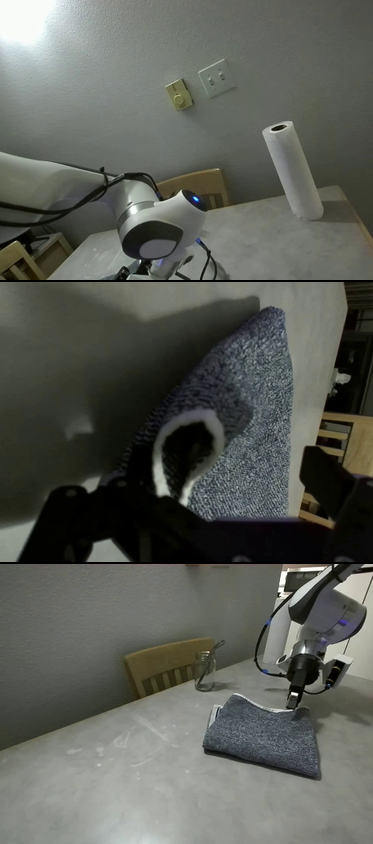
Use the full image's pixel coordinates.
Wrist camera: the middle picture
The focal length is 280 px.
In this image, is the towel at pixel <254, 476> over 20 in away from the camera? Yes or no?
No.

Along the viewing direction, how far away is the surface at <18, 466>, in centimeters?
11.1 cm.

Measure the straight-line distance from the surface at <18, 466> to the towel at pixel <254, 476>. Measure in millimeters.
200 mm.

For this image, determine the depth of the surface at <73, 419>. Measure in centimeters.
12.8 cm.

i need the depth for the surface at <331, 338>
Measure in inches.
24.7 in.

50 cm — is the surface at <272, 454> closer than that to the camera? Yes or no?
Yes.

